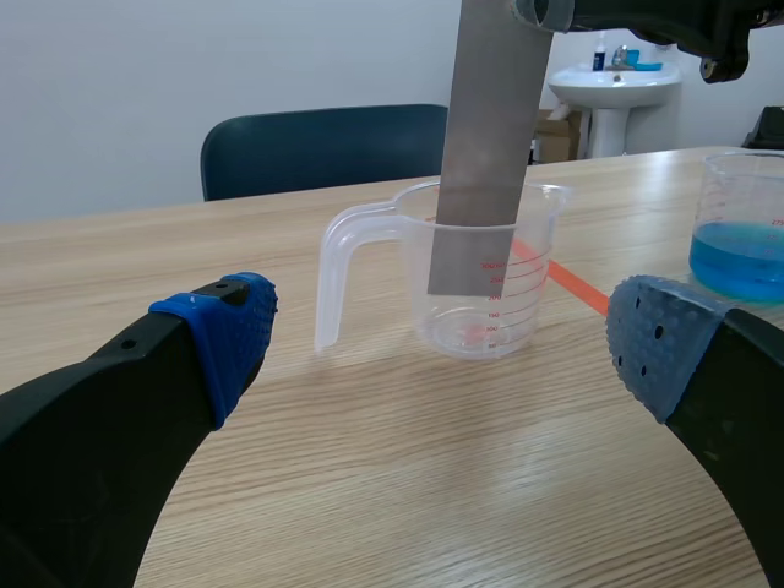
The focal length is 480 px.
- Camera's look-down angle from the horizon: 27°
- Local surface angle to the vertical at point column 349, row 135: 38°
